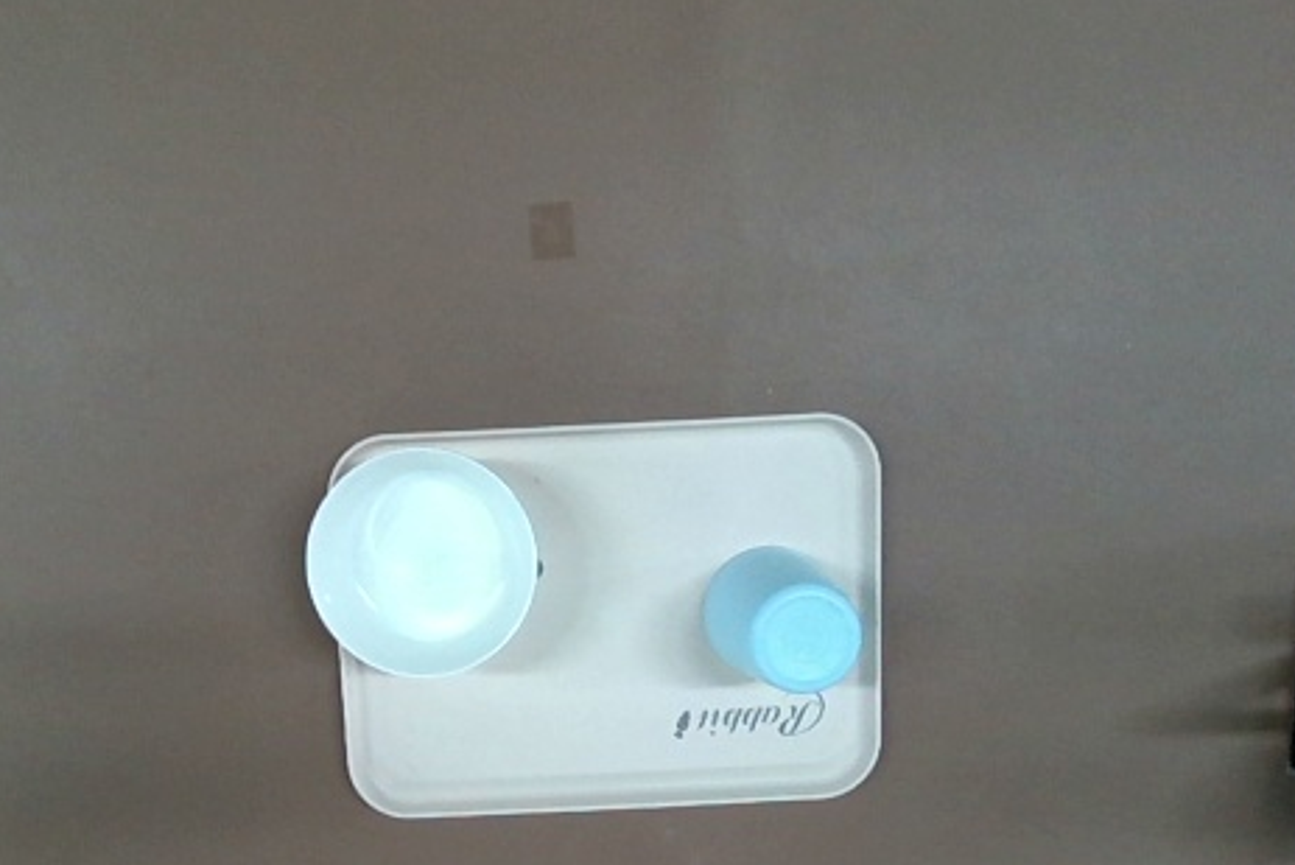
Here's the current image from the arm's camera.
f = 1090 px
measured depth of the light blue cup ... 52.9 centimetres
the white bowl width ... 11.8 centimetres
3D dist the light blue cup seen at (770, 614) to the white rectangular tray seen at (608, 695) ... 12.6 centimetres
